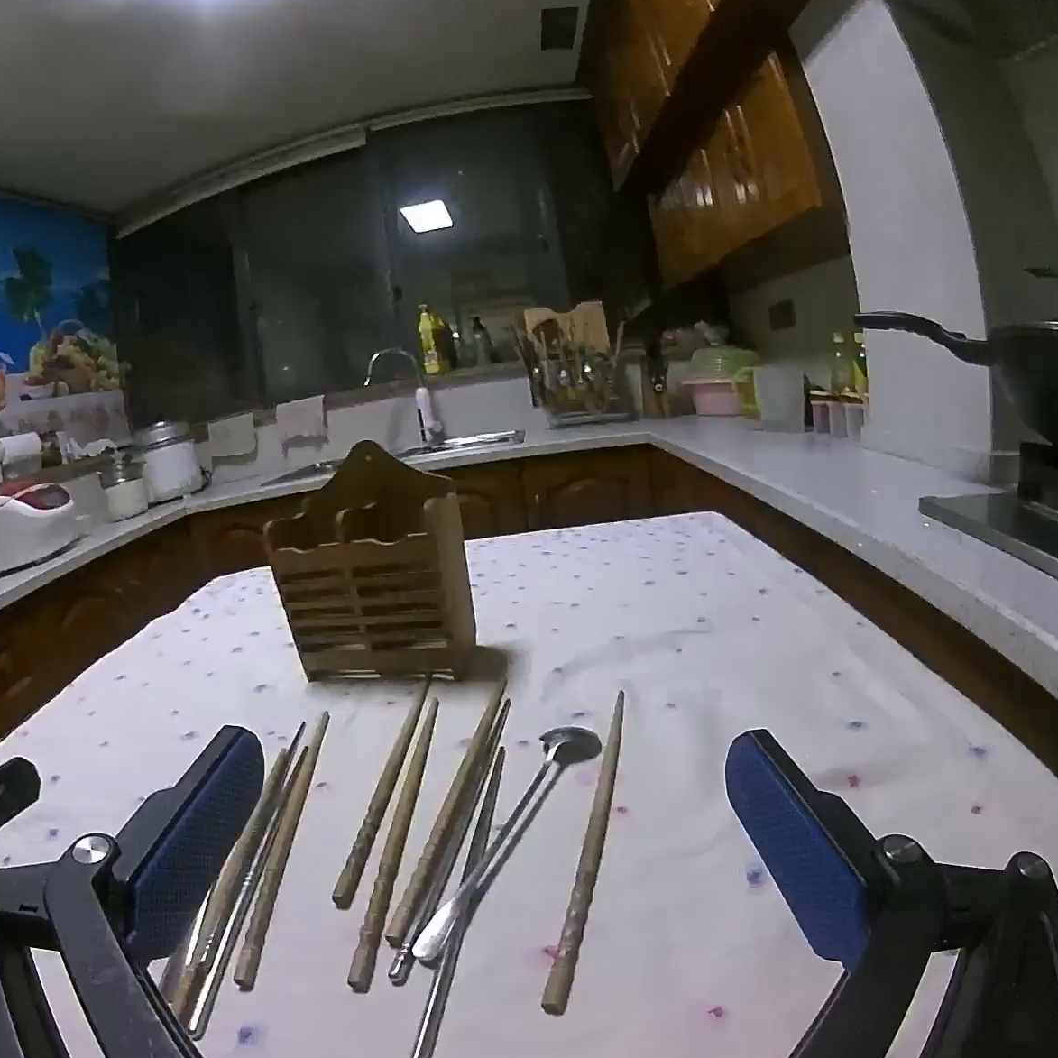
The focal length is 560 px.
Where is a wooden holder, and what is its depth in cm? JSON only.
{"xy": [372, 575], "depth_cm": 40.6}
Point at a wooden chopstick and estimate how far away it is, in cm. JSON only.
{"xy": [346, 885], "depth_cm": 22.7}
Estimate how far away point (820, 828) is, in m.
0.069
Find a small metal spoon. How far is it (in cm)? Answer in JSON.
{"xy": [567, 742], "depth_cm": 32.0}
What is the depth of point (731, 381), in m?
1.552
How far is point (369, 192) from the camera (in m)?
1.875
